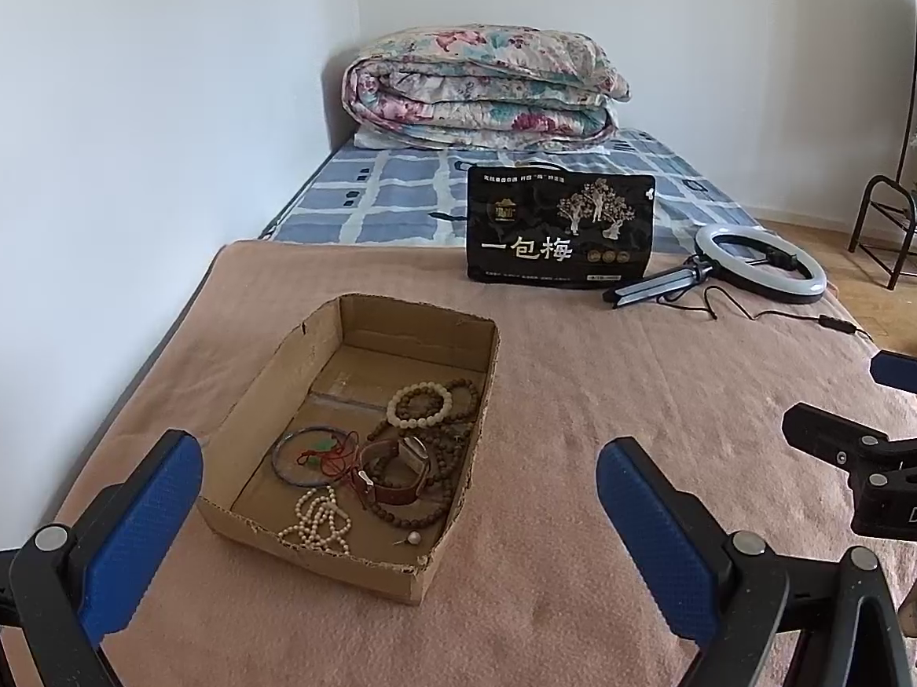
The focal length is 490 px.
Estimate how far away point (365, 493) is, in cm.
32.7
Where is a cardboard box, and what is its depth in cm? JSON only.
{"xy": [360, 348], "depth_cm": 49.5}
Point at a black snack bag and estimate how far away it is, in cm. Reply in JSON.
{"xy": [539, 224], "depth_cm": 56.2}
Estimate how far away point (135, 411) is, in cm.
41.5
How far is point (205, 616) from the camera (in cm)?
25.8
